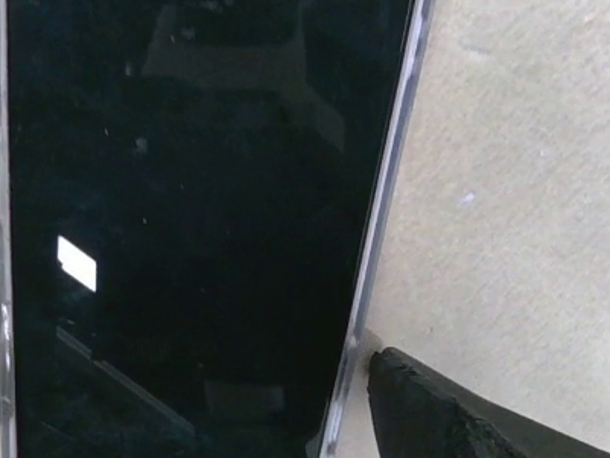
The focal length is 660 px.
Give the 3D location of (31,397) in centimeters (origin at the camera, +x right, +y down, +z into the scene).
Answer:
(-5.9, 3.6, 13.4)

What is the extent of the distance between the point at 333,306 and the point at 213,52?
5.6cm

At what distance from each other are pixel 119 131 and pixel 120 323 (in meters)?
0.04

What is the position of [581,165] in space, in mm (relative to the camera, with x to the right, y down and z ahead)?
(53, -12, 142)

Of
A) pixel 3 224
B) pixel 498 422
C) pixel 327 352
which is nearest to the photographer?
pixel 498 422

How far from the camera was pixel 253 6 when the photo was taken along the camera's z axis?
11.7 centimetres

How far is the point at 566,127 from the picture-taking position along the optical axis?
13.9 cm

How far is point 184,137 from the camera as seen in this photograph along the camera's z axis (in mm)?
122

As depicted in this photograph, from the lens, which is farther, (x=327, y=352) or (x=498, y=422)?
(x=327, y=352)

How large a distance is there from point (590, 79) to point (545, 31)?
13mm

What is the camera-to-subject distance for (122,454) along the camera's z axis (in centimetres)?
14.1

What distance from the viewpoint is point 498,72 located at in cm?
13.3

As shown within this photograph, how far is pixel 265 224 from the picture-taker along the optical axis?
0.13m

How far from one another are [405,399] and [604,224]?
0.06 metres

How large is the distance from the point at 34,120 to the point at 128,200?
0.02 m

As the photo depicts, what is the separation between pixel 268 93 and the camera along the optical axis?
122mm

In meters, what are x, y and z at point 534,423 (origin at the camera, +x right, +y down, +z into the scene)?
(0.034, 0.030, 0.104)

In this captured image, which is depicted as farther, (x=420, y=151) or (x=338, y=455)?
(x=338, y=455)

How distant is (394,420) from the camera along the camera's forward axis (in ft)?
0.44

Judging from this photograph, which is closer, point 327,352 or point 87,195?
point 87,195

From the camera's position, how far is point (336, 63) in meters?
0.12

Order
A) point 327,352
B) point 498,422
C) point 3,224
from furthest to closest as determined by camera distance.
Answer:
point 327,352 → point 3,224 → point 498,422

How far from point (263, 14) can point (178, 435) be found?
8.9cm
